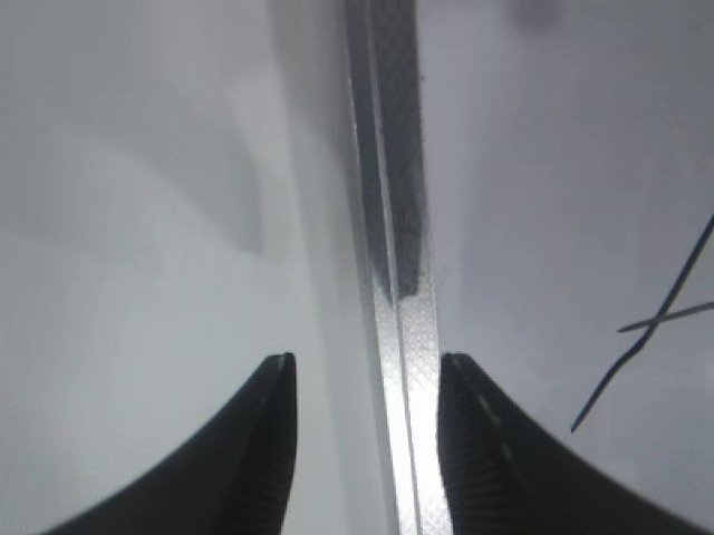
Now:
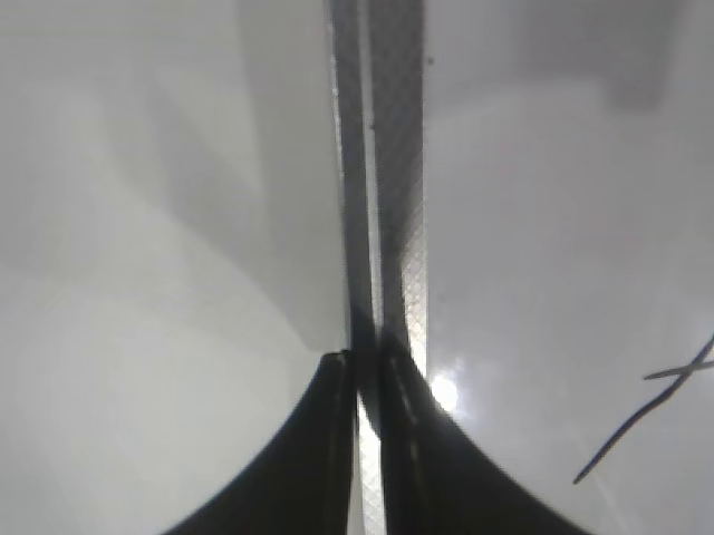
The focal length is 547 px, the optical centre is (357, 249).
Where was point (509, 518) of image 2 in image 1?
on the gripper
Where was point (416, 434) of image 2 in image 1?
on the gripper
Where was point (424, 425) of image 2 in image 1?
on the gripper
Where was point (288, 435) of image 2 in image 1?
on the gripper
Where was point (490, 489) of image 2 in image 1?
on the gripper
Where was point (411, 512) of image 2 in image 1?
on the gripper
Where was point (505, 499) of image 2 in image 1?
on the gripper
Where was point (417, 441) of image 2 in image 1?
on the gripper
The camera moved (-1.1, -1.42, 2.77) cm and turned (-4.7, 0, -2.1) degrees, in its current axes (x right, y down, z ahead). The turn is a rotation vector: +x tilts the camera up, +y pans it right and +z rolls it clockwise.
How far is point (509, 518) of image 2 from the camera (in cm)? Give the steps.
In image 1: it moves with the camera, so can't triangulate
Depth by eye ≈ 6.3 cm
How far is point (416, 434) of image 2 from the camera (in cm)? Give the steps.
In image 1: it moves with the camera, so can't triangulate
Depth by eye ≈ 8.4 cm
